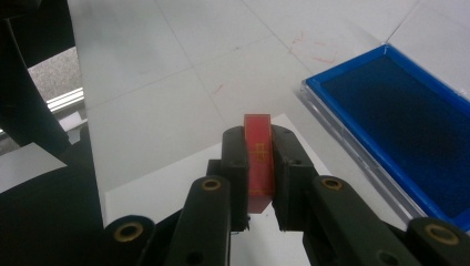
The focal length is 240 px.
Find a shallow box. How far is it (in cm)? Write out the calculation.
Pixel: (394, 114)
Edge pixels: (366, 172), (458, 95)
Size in pixels = sqrt((458 - 366)**2 + (172 - 95)**2) = 120 px
Real size ~ 8.5 cm
Distance = focal length * real size / size in pixels = 240 * 8.5 / 120 = 17.0 cm
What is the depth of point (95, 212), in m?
0.18
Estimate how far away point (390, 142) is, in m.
0.16
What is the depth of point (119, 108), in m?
0.22
